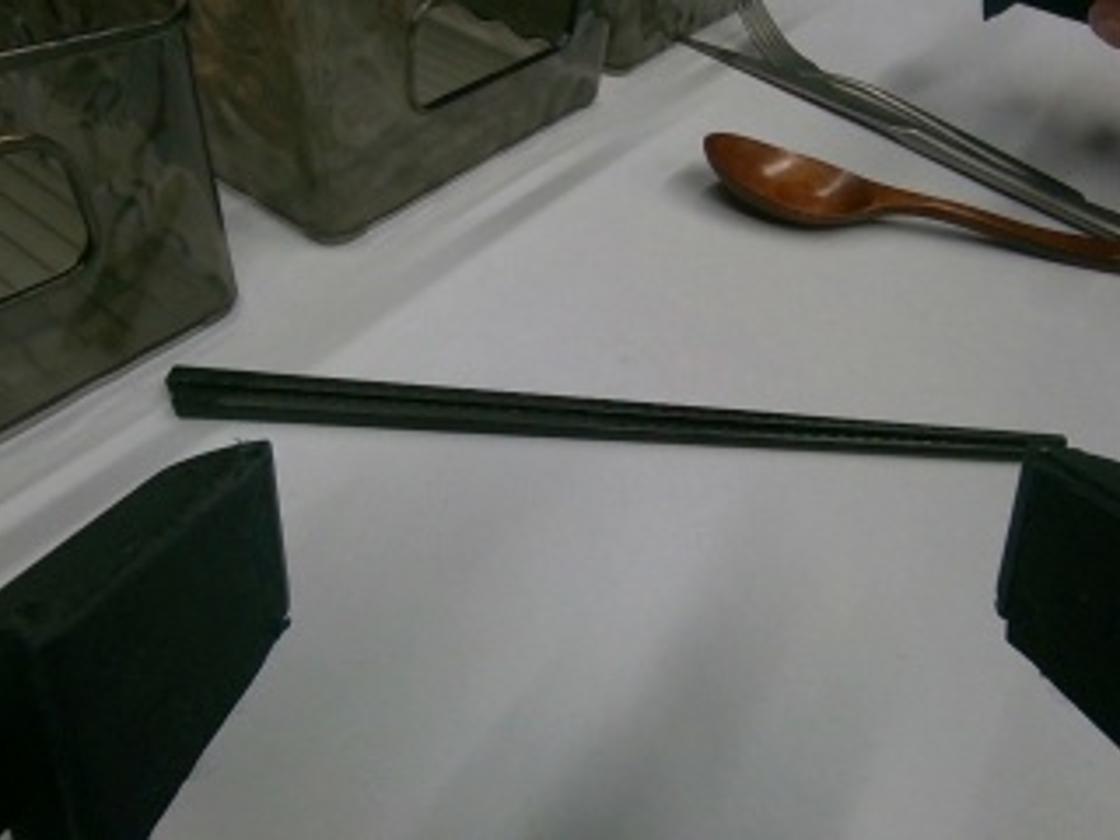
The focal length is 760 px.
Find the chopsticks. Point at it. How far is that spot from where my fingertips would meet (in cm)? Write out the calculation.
Where the fingertips would meet: pixel (639, 470), depth ≈ 11.4 cm
Chopsticks: pixel (603, 418), depth ≈ 19.9 cm
Forward = object depth − fingertip depth = 19.9 − 11.4 = 8.5 cm
Right of the fingertips ≈ -0.2 cm
Down from the fingertips ≈ -0.8 cm
Distance = √(forward² + right² + down²) = √(8.5² + (-0.2)² + (-0.8)²) = 8.5 cm
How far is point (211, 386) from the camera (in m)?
0.187
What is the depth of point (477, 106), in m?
0.251
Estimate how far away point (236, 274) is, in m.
0.219
